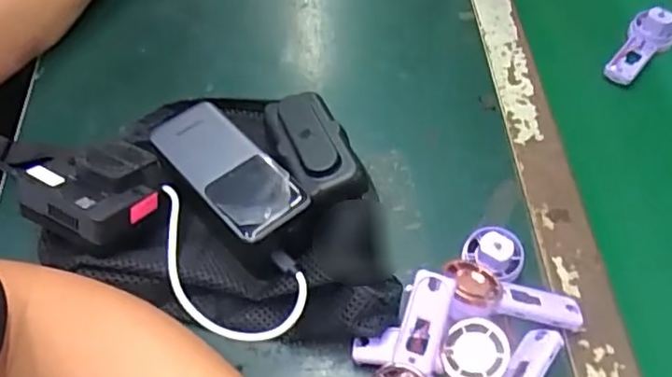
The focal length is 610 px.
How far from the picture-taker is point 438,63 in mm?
535

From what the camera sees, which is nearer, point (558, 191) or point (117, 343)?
point (117, 343)

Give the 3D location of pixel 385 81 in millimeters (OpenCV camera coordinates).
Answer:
(43, -92, 524)

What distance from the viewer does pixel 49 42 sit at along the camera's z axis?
54.4 centimetres

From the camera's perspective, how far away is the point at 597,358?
393mm

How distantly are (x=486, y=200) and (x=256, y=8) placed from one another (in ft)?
0.916

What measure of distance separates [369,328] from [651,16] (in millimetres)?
395

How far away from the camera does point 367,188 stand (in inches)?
16.98

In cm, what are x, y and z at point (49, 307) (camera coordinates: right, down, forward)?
(-15.2, 6.3, 32.5)

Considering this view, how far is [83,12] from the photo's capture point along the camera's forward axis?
1.856 ft

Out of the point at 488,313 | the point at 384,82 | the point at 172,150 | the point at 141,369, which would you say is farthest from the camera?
the point at 384,82

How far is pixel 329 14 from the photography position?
1.870ft

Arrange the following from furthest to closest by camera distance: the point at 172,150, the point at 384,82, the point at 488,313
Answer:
1. the point at 384,82
2. the point at 172,150
3. the point at 488,313

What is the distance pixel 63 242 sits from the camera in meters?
0.406

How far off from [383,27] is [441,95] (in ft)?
0.329

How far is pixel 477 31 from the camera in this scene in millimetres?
563

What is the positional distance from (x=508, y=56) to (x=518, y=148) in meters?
0.103

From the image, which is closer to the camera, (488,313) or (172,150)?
(488,313)

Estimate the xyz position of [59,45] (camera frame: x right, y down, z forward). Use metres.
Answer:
(-0.245, -0.127, 0.542)

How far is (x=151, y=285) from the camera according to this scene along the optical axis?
39.4cm

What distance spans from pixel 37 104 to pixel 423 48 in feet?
1.098

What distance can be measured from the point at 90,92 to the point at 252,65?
0.140 m

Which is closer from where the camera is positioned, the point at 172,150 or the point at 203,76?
the point at 172,150
